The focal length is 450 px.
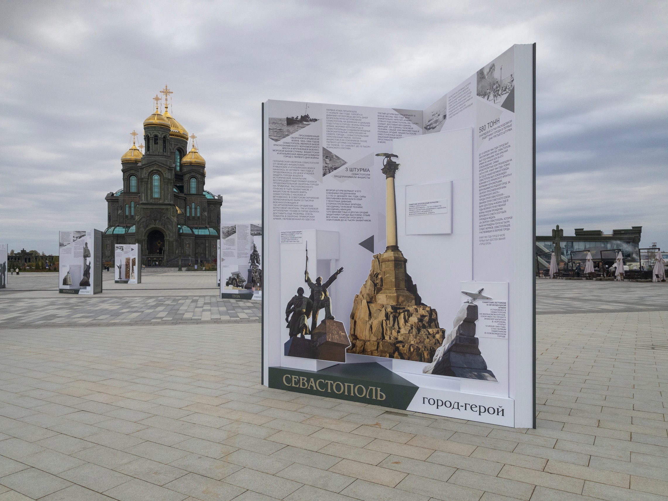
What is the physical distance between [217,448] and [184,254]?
198ft

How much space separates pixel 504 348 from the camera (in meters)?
3.94

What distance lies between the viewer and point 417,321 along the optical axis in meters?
4.74

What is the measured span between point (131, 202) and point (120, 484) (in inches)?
2623

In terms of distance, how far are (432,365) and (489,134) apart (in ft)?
7.49

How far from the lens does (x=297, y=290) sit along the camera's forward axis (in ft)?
16.4

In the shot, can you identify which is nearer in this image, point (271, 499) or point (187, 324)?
point (271, 499)

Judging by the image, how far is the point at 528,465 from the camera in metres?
3.15

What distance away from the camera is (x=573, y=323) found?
34.8 ft

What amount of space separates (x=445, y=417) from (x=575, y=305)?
40.5ft

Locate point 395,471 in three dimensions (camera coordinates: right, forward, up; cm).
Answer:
(41, 304, -148)

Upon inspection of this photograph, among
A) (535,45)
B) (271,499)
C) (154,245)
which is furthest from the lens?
(154,245)

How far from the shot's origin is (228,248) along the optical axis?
18.7m

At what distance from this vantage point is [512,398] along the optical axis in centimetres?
394

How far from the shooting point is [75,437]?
12.0 ft

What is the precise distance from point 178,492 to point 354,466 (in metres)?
1.16

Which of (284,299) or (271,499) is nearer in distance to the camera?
(271,499)

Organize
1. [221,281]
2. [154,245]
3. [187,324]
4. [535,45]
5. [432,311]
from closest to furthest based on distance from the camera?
[535,45] < [432,311] < [187,324] < [221,281] < [154,245]

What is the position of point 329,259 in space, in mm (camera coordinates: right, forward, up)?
(-50, 5094, -102)

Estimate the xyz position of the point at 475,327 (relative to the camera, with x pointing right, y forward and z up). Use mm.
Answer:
(1278, 4111, -696)

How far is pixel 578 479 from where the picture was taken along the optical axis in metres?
2.94

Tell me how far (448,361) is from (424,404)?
1.57ft

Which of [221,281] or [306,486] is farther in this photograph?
[221,281]
